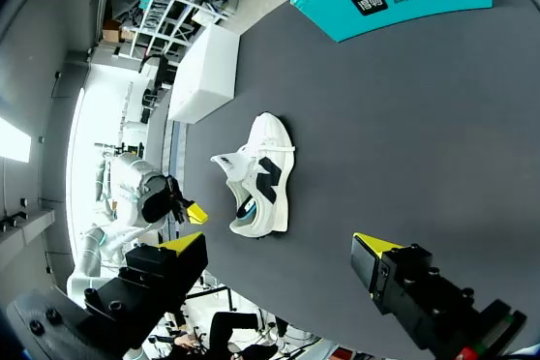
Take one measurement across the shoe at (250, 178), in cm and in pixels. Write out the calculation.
Actual span ~ 15.0 cm
Endpoints: (227, 185), (292, 167)
Apparent span = sqrt((292 - 227)**2 + (185 - 167)**2) = 67 px
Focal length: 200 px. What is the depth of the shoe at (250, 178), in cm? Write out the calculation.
Depth = focal length * actual span / apparent span = 200 * 15.0 / 67 = 44.8 cm
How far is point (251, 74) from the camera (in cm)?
62.1
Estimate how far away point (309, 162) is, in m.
0.432
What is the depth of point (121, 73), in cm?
346.7
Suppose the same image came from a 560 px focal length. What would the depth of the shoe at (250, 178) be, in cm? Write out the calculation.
Depth = focal length * actual span / apparent span = 560 * 15.0 / 67 = 125.4 cm
